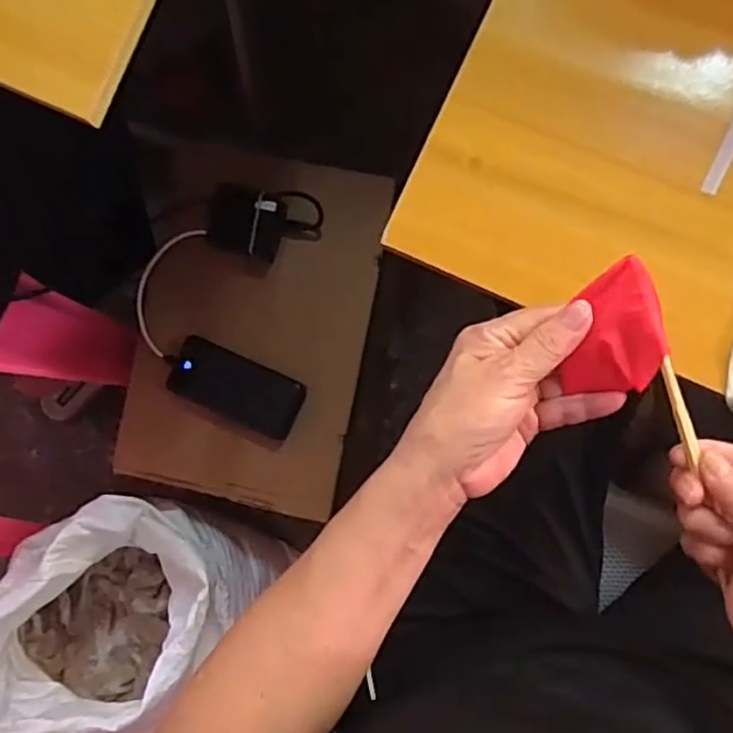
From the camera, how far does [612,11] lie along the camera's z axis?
461mm

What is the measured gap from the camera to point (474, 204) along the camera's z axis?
45.1cm

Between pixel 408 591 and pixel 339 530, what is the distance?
5.5 cm

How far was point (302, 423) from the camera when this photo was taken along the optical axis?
787 mm

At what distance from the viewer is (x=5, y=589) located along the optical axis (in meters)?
0.763

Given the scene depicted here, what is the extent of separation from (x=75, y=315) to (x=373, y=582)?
0.642m

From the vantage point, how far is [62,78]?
0.490 meters

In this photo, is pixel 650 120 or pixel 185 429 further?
pixel 185 429

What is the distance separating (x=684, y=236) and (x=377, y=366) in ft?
1.503

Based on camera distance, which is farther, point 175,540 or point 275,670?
point 175,540

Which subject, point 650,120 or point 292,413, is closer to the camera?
point 650,120

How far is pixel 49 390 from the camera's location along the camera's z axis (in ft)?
3.161

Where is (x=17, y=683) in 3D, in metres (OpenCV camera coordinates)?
(-0.427, 0.393, 0.810)

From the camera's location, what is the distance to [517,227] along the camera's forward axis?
44.6 cm

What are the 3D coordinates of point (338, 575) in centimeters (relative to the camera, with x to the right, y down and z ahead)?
(-1.4, 11.0, 33.5)

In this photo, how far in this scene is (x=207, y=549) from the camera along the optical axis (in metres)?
0.837

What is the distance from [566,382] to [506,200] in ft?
0.492

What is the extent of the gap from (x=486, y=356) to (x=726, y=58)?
0.872 ft

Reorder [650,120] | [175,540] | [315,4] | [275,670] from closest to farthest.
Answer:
[275,670]
[650,120]
[175,540]
[315,4]

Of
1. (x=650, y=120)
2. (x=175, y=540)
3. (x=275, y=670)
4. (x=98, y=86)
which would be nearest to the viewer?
(x=275, y=670)

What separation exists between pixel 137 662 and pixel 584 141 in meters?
0.855

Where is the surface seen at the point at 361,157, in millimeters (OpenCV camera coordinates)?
(-2, -340, 1140)

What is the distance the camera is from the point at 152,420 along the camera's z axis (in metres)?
0.806
